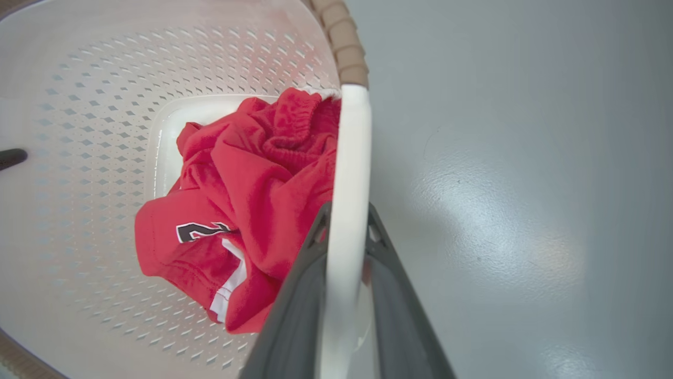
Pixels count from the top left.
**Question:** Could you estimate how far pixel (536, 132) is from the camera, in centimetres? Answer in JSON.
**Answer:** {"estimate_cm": 18.1}

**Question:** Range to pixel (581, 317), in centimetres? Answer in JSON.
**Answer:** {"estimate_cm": 17.3}

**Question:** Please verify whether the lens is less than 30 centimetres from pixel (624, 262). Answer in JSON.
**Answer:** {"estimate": true}

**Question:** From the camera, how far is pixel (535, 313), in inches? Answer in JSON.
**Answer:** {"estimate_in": 7.2}

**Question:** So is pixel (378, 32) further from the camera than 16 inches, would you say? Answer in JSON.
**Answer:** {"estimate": false}

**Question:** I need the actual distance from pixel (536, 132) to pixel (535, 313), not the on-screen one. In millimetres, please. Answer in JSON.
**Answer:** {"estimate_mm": 130}

